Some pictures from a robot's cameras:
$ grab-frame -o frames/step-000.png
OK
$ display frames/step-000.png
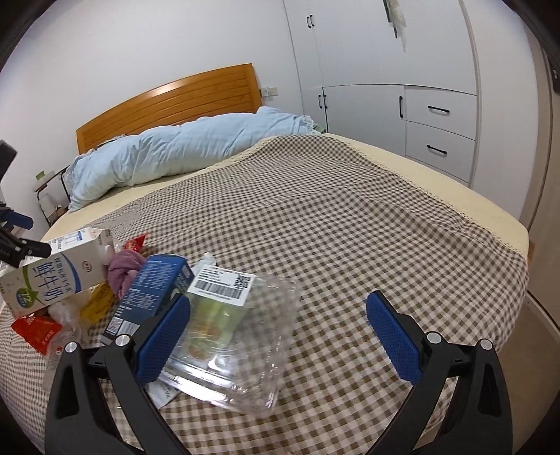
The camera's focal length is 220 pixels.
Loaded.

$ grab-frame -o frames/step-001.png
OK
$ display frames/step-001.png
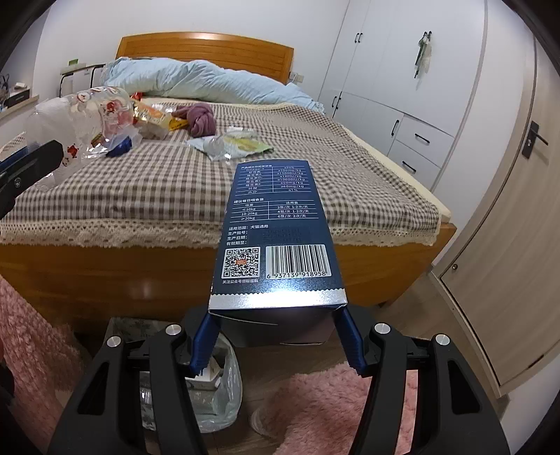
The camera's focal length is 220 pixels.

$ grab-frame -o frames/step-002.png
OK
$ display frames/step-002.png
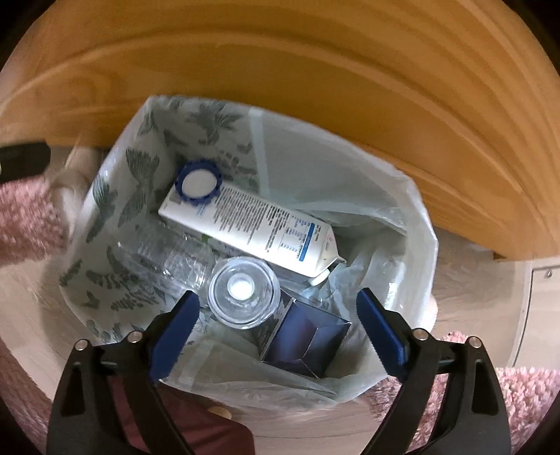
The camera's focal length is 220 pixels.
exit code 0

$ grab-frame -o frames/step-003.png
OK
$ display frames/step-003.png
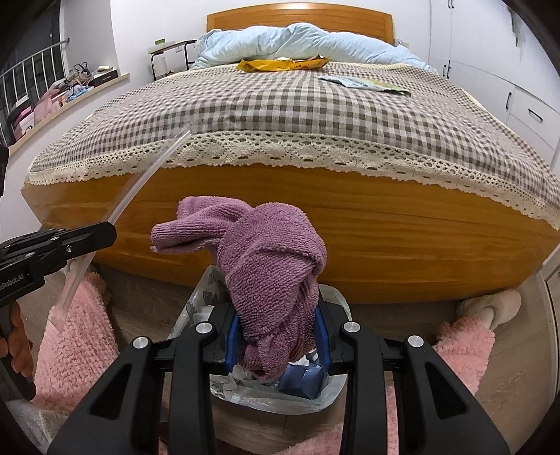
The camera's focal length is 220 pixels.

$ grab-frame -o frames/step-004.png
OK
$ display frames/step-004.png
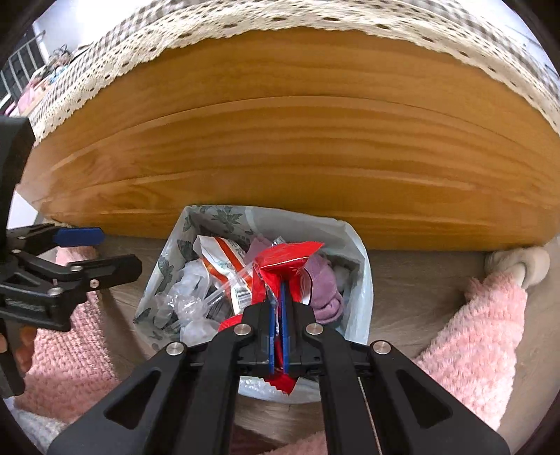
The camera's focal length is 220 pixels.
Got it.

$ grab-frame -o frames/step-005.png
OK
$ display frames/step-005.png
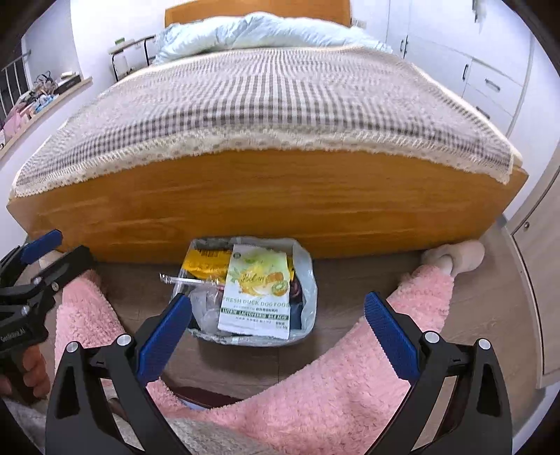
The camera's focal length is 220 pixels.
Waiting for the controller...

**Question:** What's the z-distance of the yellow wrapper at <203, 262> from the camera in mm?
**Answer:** 417 millimeters.

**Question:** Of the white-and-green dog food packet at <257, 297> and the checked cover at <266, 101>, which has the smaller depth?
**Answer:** The checked cover.

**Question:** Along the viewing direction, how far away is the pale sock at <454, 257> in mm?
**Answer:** 489 millimeters.

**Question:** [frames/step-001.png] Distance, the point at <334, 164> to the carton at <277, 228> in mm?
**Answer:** 426 millimeters.

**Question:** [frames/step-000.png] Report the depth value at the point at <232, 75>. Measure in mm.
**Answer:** 1378 millimeters.

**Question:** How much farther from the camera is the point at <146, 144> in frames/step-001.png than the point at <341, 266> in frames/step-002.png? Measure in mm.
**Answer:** 94 millimeters.

